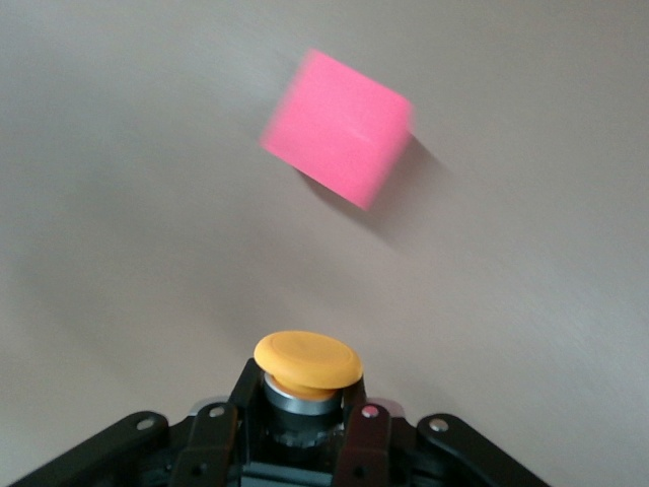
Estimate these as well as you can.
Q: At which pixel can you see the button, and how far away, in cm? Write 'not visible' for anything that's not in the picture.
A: column 306, row 363, 12 centimeters
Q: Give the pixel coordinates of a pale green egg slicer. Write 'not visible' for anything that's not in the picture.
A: not visible
